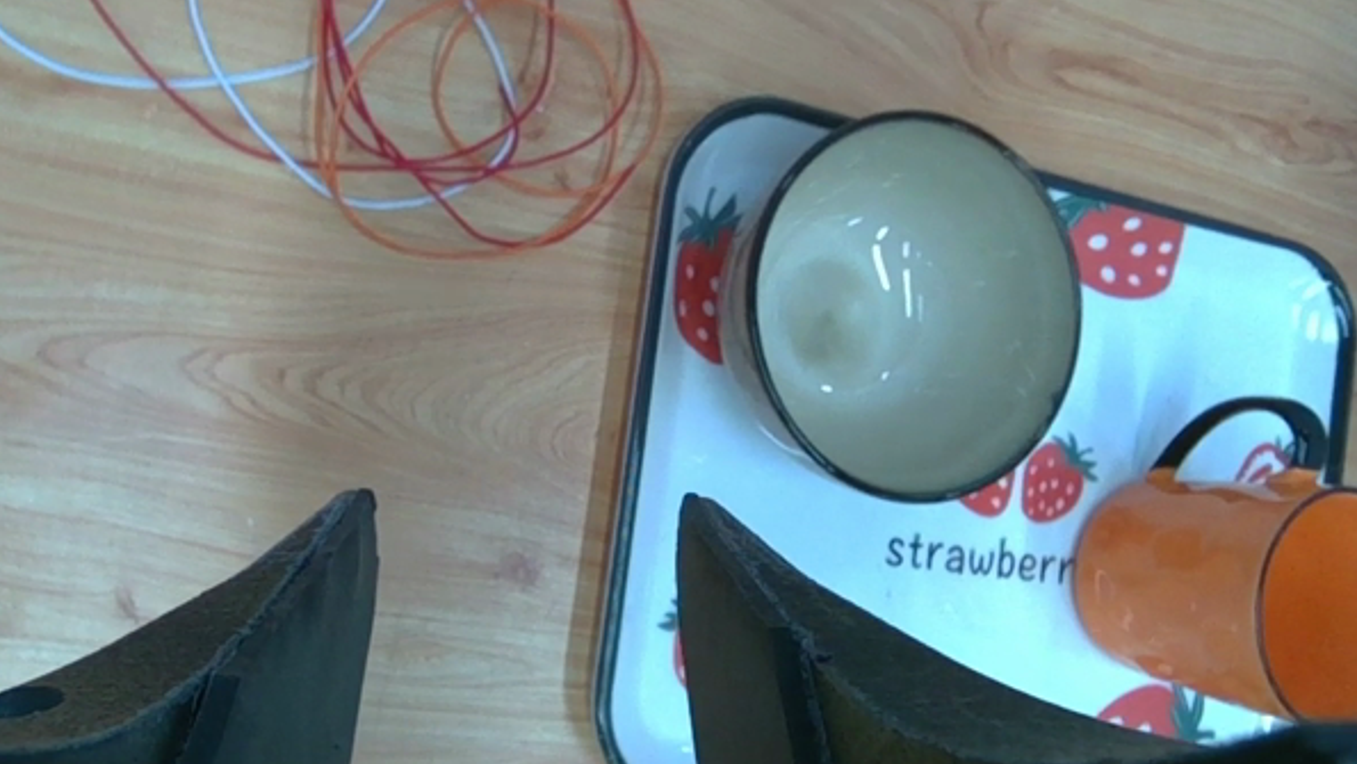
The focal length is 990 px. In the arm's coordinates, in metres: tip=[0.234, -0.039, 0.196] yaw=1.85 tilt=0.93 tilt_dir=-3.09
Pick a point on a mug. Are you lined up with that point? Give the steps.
Mug: at (1246, 605)
Spot straight below the gripper: (361, 460)
Offset right in the picture: about 0.299 m
Offset up in the picture: about -0.048 m
Picture right, in the arm's axes = (cos(yaw), sin(yaw)) = (cos(1.85), sin(1.85)) = (-0.276, 0.961)
Picture up, in the arm's axes = (-sin(yaw), cos(yaw)) = (-0.961, -0.276)
Move = offset right * picture right + offset up * picture up = 0.299 * (-0.276, 0.961) + (-0.048) * (-0.961, -0.276) = (-0.036, 0.301) m
New position = tip + move = (0.234, -0.039) + (-0.036, 0.301) = (0.198, 0.262) m
Length of the move = sqrt((-0.036)^2 + 0.301^2) = 0.303 m
Lined up (within 0.02 m)? 0.303 >= 0.02, so no
